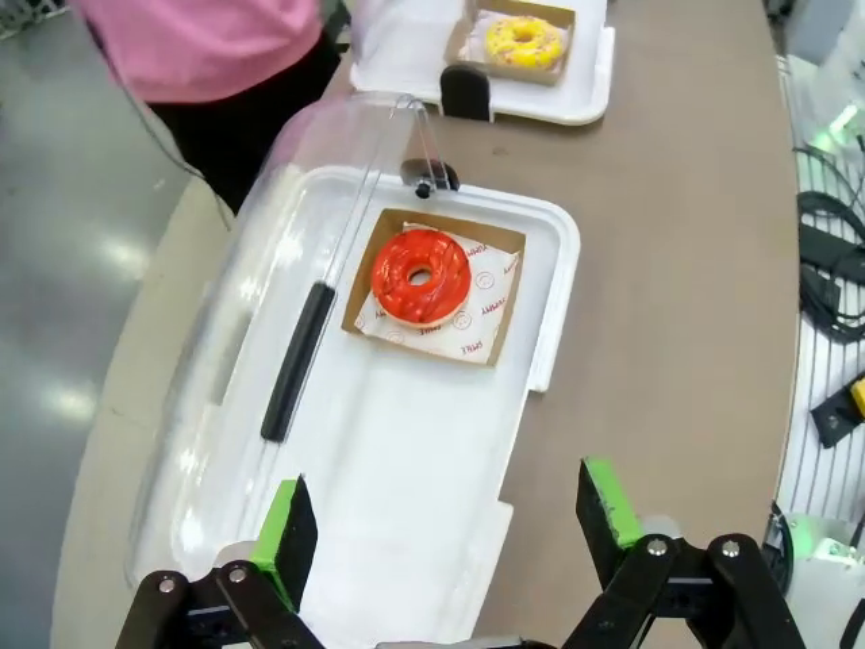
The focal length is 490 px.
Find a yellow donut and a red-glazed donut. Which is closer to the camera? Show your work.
Yellow donut: pixel (523, 41), depth ≈ 51.2 cm
Red-glazed donut: pixel (425, 304), depth ≈ 42.9 cm
Depths: 42.9 < 51.2
Answer: red-glazed donut
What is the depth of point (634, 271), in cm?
44.9
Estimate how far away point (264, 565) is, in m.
0.097
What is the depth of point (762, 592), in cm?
7.0
